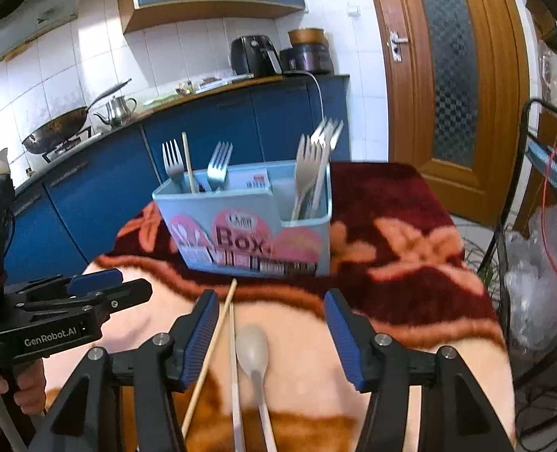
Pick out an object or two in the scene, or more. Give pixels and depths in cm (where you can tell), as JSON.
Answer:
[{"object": "white chopstick", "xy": [236, 371], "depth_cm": 16.5}, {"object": "wooden door", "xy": [451, 81]}, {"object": "blanket-covered table", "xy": [424, 259], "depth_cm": 25.0}, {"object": "light-blue utensil box", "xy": [246, 228], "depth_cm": 22.4}, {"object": "beige plastic spoon", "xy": [254, 352], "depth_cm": 17.9}, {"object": "wooden chopstick", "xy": [205, 363]}]

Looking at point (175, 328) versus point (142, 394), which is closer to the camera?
point (142, 394)

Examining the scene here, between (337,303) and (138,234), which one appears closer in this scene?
(337,303)

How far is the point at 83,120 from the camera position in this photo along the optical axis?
61.4 centimetres

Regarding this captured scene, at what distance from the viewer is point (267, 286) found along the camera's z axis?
0.244 metres

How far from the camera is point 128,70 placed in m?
0.833

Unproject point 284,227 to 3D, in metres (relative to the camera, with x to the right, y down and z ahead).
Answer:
(0.005, 0.002, 0.217)

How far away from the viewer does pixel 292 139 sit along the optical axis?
112.3 centimetres

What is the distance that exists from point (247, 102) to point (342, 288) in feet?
2.888

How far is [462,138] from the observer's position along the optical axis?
908mm

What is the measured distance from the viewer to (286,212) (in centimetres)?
27.4

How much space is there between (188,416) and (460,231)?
143.7 cm

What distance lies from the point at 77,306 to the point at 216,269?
178 millimetres

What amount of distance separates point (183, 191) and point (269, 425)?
274 millimetres

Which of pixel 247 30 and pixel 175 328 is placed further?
pixel 247 30

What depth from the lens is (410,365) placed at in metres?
0.064

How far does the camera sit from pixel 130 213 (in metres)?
0.699

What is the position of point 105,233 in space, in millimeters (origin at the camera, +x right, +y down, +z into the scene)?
(-587, 21, 649)
